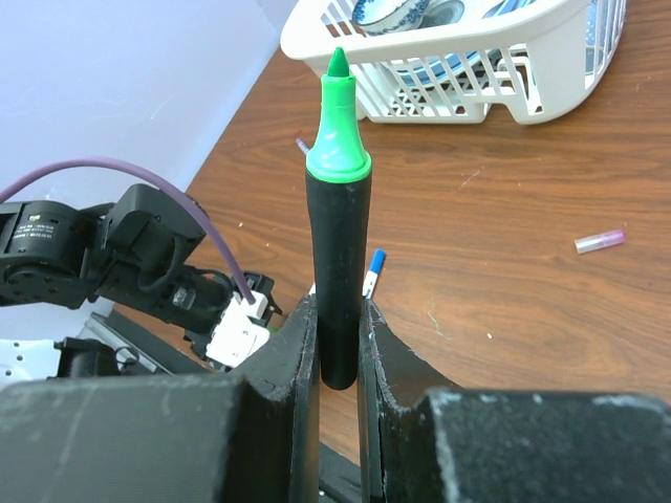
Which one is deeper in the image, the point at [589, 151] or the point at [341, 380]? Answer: the point at [589, 151]
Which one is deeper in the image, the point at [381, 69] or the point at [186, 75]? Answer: the point at [186, 75]
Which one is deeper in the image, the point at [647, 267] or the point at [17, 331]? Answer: the point at [17, 331]
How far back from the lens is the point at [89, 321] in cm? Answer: about 76.7 cm
